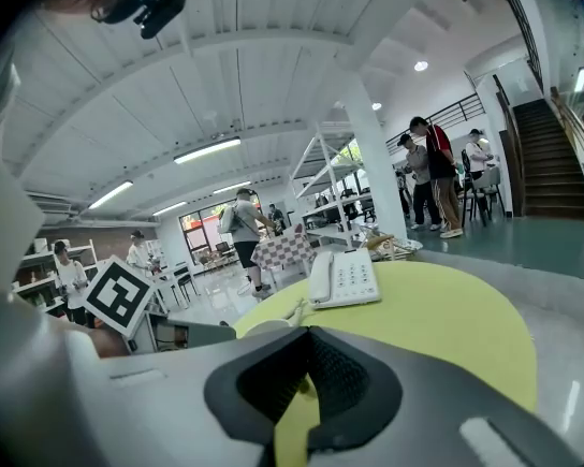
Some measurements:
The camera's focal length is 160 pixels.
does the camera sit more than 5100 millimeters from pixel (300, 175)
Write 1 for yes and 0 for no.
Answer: 0
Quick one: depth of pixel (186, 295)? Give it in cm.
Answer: 324.6 centimeters.
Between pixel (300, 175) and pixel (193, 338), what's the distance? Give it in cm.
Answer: 331.5 centimeters.
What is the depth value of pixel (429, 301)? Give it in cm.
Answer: 22.4 centimeters.
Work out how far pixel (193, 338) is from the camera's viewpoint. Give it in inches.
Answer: 6.2 inches.
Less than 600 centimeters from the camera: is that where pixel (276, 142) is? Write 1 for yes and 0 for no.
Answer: 1
